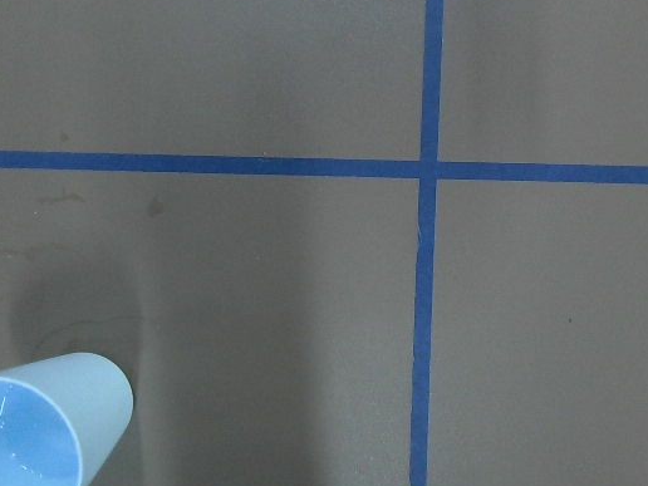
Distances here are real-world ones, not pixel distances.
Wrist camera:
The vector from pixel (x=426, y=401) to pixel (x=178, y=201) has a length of 18 centimeters.
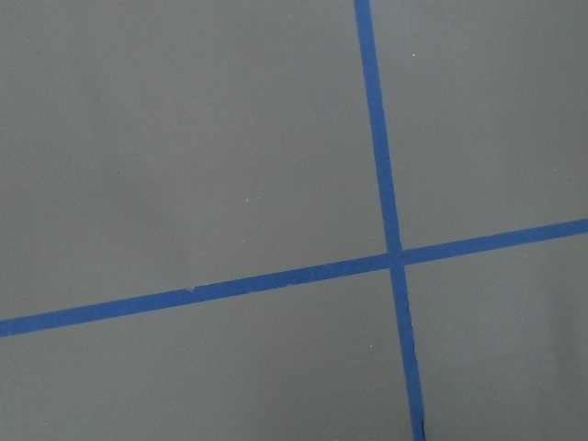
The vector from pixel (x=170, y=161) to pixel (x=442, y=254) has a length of 19 centimeters.
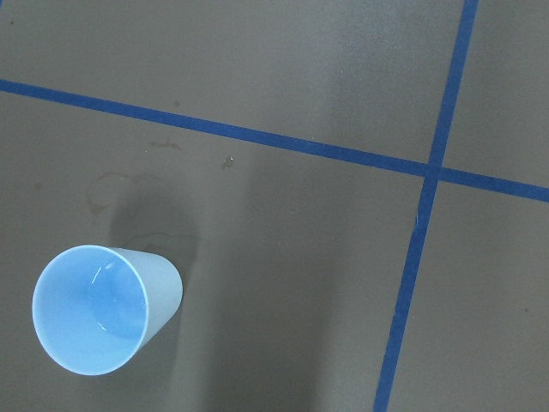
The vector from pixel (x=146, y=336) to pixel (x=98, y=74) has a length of 22 centimeters.
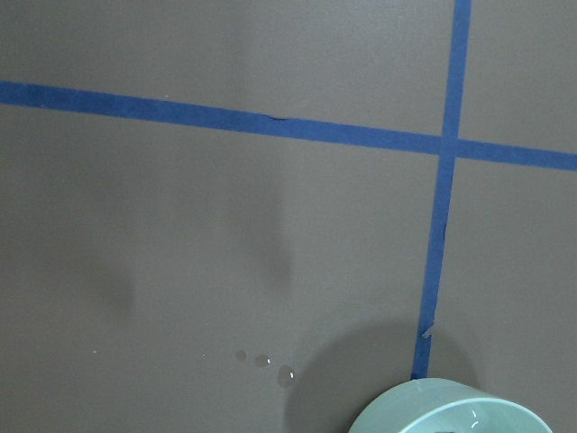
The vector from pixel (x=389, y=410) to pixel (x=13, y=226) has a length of 20 centimeters.
